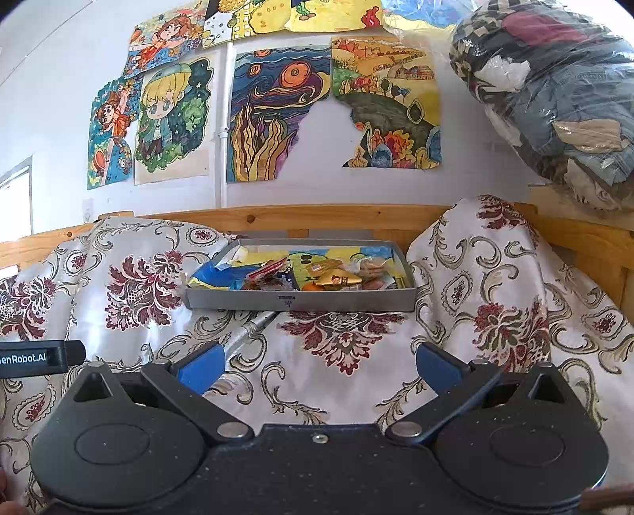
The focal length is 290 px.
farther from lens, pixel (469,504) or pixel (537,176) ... Pixel (537,176).
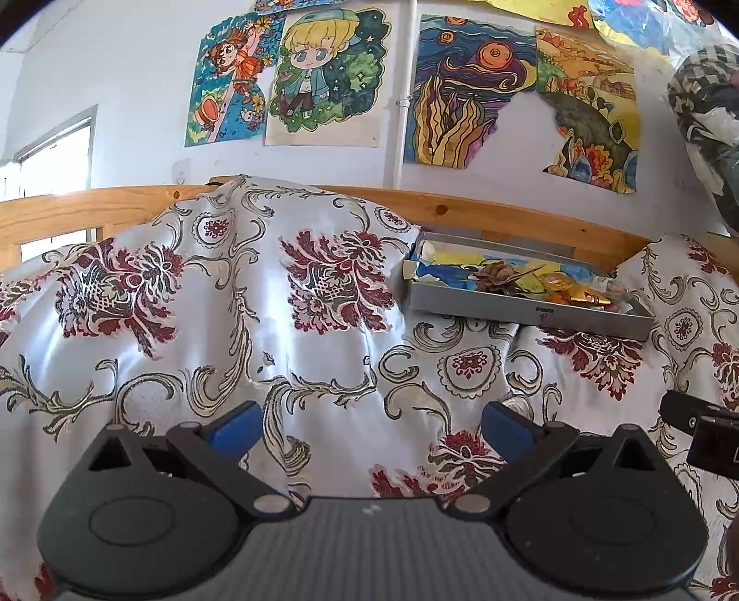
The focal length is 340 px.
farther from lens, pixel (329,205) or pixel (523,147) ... Pixel (523,147).
